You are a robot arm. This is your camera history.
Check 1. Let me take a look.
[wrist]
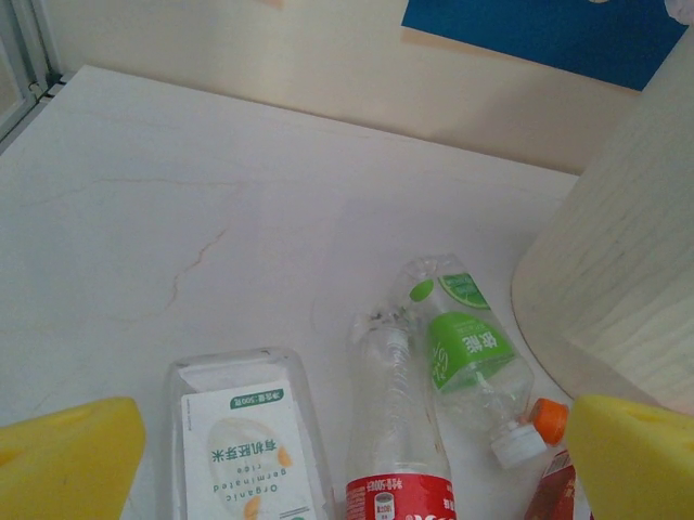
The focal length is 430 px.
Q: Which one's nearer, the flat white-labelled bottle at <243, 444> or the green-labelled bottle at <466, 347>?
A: The flat white-labelled bottle.
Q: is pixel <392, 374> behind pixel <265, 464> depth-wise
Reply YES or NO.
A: YES.
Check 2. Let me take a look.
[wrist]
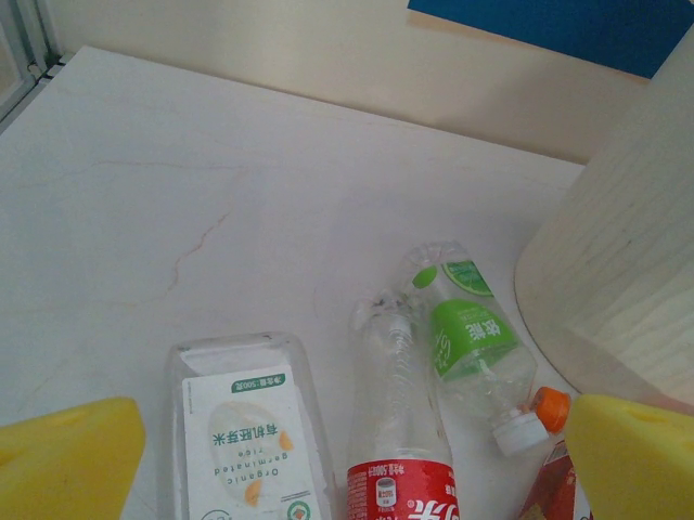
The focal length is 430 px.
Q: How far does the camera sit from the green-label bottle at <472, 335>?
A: 0.29 metres.
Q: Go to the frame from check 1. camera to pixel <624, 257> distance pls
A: 0.28 metres.
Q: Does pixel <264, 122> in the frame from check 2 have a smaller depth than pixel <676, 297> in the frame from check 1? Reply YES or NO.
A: NO.
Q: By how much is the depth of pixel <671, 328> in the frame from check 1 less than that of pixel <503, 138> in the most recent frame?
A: 0.30 metres.
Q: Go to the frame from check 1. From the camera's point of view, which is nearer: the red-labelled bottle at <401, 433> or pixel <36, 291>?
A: The red-labelled bottle at <401, 433>.
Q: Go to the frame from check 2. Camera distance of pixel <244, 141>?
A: 0.45 metres.
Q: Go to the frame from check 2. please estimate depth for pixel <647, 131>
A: 0.27 metres.
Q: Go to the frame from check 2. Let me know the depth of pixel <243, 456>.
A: 0.21 metres.
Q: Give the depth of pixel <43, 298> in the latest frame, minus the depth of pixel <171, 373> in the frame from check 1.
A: 0.05 metres.
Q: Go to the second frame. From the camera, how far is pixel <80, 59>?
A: 0.46 metres.
